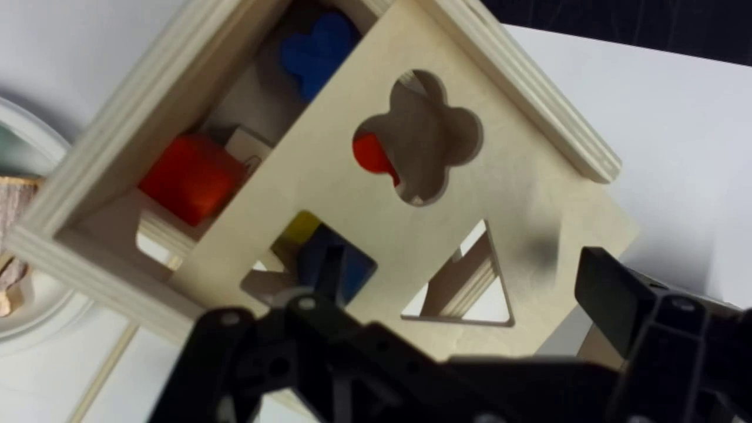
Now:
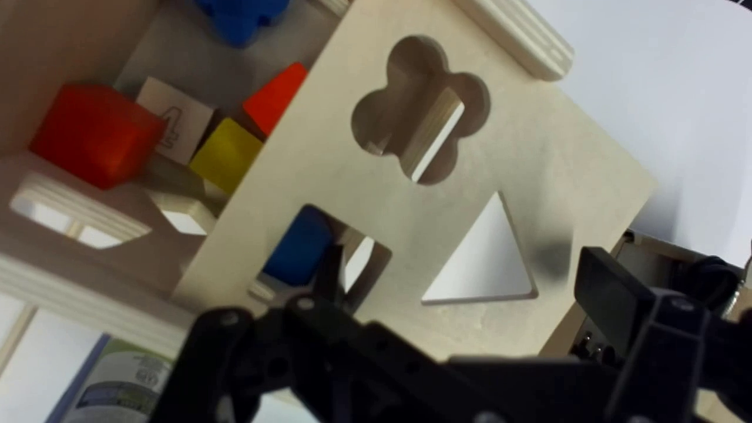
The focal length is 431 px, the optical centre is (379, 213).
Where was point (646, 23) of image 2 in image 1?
[678, 92]
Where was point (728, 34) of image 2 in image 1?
out of view
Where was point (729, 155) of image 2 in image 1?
out of view
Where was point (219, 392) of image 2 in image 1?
on the gripper
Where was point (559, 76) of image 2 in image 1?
[605, 180]
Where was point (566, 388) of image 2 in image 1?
on the gripper
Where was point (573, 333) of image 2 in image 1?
hidden
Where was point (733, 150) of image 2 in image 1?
out of view
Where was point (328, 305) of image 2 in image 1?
on the gripper
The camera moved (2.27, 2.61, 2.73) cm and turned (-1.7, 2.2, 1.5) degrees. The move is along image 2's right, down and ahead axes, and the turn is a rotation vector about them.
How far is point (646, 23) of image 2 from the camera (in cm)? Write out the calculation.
In image 1: (678, 92)
Lens distortion: small
With the camera's turn undone = (678, 92) rotated by (1.7, -2.2, -1.5) degrees = (653, 74)
Disparity in y = 74 - 23 = 51 px
Pixels from centre = 74 - 213 = -139 px
Depth = (focal length · move down - pixels from centre · move ahead) / disparity = (431 · 2.61 - (-139) · 2.73) / 51 = (1124.91 - (-379.47)) / 51 = 1504.38 / 51 = 29.5 cm
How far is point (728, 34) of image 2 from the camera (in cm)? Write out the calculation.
In image 1: out of view, so can't triangulate
Estimated depth ≈ 31.7 cm
